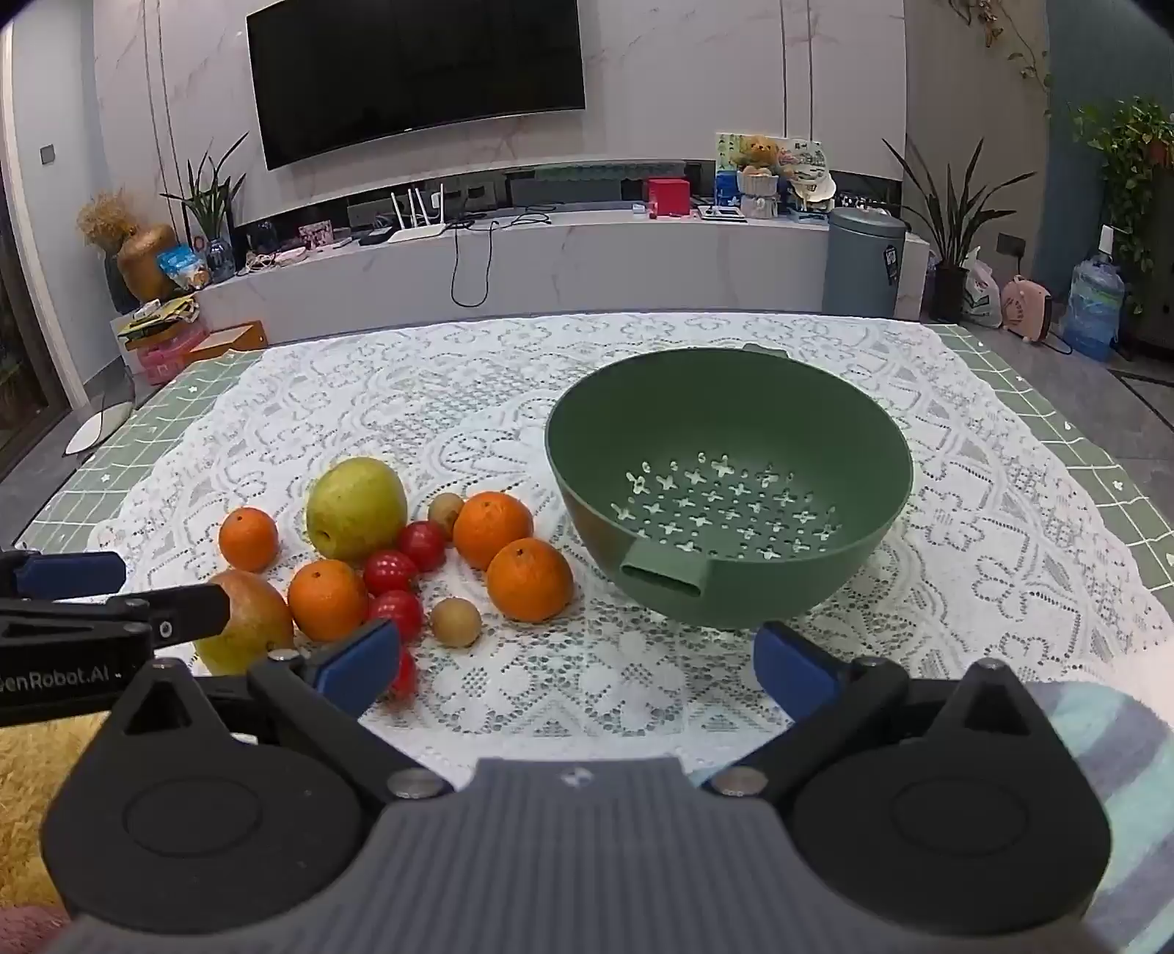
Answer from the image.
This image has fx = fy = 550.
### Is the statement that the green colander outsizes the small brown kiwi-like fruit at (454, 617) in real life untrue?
no

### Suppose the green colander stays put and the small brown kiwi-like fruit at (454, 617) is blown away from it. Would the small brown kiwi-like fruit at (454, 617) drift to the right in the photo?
no

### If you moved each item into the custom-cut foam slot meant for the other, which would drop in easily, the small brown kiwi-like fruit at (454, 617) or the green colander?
the small brown kiwi-like fruit

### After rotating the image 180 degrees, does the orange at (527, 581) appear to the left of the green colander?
no

